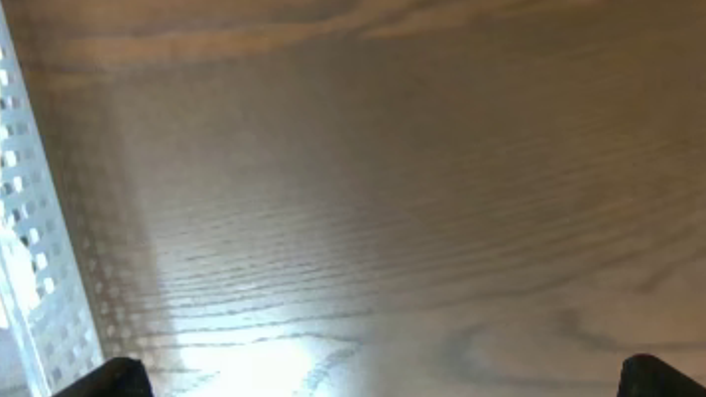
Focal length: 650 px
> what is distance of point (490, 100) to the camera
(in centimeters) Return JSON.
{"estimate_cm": 36.9}
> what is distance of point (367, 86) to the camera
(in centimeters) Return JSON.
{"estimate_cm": 36.6}
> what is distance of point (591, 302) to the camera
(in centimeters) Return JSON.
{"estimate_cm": 39.6}
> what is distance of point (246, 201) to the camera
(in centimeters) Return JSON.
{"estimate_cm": 37.7}
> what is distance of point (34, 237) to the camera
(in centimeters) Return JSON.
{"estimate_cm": 33.7}
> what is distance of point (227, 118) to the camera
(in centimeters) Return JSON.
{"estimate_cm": 36.7}
